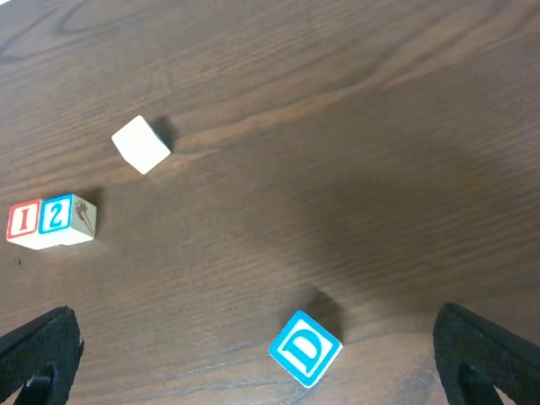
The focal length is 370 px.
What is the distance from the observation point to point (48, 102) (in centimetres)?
36.8

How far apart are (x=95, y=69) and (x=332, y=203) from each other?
0.948 ft

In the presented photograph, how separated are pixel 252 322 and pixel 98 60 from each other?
316mm

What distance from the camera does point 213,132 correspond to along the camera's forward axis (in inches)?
12.04

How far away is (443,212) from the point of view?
0.793ft

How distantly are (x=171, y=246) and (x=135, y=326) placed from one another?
2.45 inches

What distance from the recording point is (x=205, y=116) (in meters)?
0.314

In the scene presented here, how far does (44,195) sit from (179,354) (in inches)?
7.83

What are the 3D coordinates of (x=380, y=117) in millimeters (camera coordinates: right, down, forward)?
(82, -63, 277)

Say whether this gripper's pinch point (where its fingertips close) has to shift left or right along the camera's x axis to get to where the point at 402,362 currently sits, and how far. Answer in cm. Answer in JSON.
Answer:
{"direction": "right", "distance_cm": 8.2}

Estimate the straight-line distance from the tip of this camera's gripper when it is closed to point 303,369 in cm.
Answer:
11.8

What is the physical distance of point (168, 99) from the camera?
1.088 feet

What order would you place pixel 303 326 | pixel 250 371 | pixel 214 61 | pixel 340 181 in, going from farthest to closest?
1. pixel 214 61
2. pixel 340 181
3. pixel 250 371
4. pixel 303 326

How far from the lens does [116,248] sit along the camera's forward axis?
285 millimetres

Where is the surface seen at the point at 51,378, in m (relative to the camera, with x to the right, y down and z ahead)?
(-0.051, 0.041, 0.082)

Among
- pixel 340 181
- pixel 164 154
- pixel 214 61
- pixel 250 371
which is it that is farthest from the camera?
pixel 214 61

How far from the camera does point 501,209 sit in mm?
235

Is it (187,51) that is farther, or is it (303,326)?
(187,51)

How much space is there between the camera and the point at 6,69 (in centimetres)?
40.6

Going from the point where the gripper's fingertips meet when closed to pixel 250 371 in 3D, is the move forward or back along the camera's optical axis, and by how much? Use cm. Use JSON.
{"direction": "forward", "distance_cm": 13.6}

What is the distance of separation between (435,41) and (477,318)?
27.0 cm

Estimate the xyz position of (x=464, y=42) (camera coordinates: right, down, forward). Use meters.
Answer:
(0.148, -0.123, 0.285)

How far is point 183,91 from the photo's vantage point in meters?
0.331

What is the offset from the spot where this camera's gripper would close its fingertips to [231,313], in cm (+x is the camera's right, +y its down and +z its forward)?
(-2.1, 4.1, 15.2)

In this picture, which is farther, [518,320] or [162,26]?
[162,26]

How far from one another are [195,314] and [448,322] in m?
0.194

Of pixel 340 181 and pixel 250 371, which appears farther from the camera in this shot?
pixel 340 181
